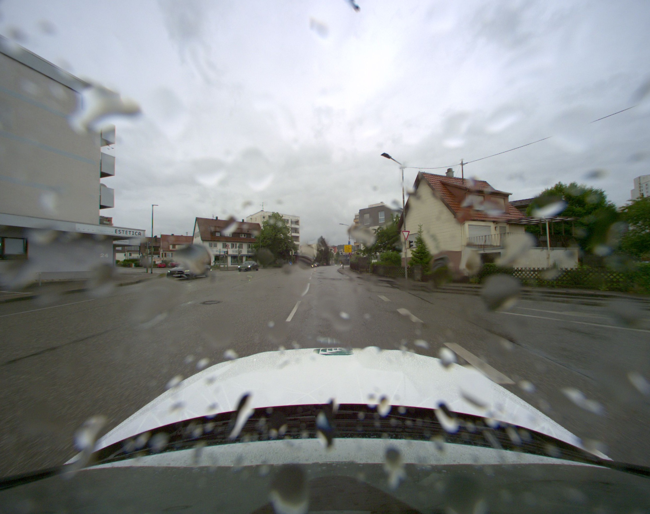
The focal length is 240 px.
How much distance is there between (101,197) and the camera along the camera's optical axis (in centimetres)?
1988

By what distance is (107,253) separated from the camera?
20134mm

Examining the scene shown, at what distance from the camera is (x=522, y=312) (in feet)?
21.6

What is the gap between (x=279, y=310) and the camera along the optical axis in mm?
7225

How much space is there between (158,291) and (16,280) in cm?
1248

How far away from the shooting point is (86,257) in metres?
18.8

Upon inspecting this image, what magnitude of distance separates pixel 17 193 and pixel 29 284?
6061 mm

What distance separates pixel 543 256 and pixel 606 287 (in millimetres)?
6243

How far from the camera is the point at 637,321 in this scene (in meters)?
5.45

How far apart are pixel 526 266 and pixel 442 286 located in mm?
6896

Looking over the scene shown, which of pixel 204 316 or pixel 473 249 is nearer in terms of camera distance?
pixel 204 316

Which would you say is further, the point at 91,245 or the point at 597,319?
the point at 91,245

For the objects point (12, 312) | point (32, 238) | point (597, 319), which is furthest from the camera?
point (32, 238)

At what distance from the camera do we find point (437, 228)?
20172 mm

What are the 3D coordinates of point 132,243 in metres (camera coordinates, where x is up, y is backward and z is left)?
(1.38, -27.30, 22.15)

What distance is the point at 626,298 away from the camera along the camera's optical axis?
8.86 meters

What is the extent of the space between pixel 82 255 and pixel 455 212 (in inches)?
1116

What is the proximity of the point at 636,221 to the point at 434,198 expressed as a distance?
472 inches

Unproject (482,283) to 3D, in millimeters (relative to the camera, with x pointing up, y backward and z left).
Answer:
(-1556, -13615, -8544)

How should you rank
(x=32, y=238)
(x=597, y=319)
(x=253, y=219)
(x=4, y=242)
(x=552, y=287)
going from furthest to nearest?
(x=253, y=219) → (x=32, y=238) → (x=4, y=242) → (x=552, y=287) → (x=597, y=319)

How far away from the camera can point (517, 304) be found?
25.6 feet

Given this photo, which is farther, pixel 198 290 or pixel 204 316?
pixel 198 290

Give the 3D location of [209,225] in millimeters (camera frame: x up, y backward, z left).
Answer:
(7717, -63021, 31227)
